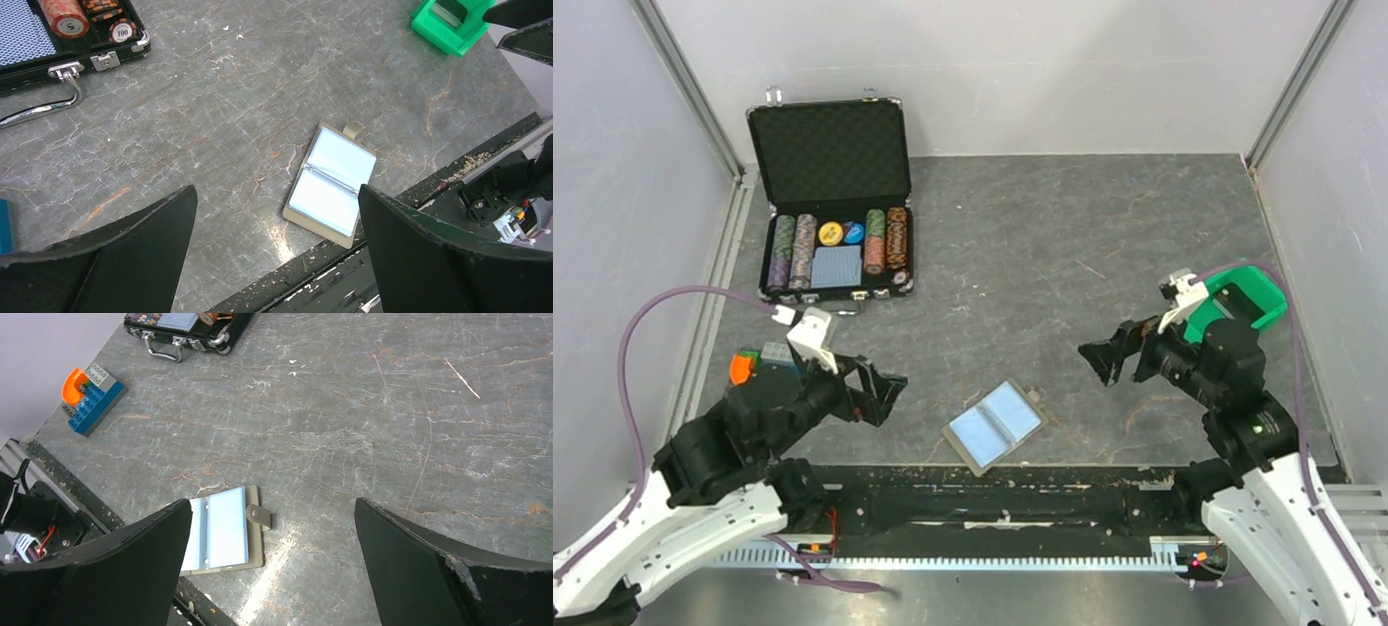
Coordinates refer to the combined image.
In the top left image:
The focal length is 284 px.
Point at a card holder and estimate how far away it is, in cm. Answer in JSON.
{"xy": [331, 185], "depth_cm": 39.3}
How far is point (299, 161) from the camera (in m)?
0.40
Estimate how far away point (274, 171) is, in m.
0.39
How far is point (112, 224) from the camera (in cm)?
9.4
